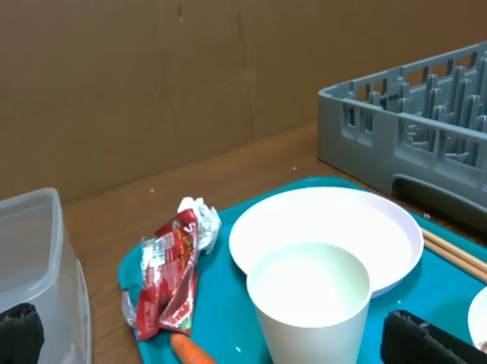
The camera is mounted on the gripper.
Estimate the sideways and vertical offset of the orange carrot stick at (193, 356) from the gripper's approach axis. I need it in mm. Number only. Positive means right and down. (-14, 159)
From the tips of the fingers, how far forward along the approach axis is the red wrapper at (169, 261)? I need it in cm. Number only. 23.0
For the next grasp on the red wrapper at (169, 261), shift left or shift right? left
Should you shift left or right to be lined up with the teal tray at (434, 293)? right
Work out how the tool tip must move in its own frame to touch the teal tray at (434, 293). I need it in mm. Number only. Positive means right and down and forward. (189, 135, 165)
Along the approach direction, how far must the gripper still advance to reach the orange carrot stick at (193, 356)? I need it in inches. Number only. 4.8
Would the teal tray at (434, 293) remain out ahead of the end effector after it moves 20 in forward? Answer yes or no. No
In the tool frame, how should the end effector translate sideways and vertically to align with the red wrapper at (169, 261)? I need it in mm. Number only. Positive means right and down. (-44, 149)
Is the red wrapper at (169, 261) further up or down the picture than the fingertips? Up
